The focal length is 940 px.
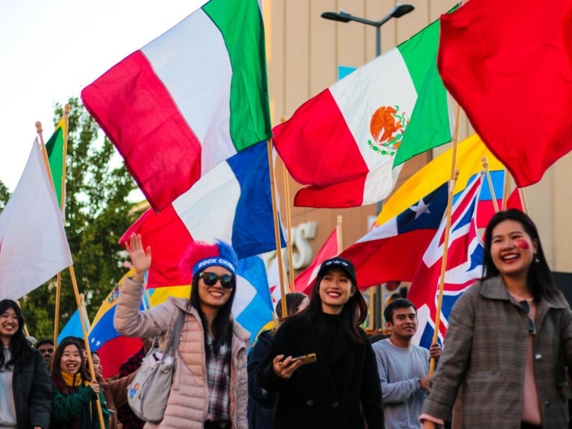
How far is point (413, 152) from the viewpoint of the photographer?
836 centimetres

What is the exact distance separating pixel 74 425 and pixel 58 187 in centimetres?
354

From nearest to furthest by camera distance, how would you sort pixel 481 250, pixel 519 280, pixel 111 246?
pixel 519 280 → pixel 481 250 → pixel 111 246

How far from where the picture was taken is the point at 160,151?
7.39 m

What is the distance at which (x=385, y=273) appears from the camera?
933 cm

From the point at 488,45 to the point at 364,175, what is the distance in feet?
6.96

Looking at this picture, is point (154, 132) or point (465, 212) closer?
point (154, 132)

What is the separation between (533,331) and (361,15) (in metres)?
21.3

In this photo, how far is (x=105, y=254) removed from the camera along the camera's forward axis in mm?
20828

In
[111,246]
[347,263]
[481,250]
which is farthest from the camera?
[111,246]

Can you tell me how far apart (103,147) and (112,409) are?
12.8 meters

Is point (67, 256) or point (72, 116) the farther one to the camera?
point (72, 116)

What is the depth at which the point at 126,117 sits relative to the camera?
292 inches

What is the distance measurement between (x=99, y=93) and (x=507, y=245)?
3.96 metres

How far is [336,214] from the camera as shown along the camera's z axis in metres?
25.4

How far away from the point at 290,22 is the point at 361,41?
384 cm

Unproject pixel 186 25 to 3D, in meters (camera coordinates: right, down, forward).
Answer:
(-0.83, -1.57, 7.79)

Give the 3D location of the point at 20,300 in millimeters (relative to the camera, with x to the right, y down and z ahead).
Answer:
(-6014, 1940, 21203)

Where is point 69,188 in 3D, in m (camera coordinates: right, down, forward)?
(-4.77, -0.56, 20.59)

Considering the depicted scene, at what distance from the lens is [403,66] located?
8609mm

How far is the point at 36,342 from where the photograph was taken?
12.2 m

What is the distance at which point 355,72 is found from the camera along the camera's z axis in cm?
875
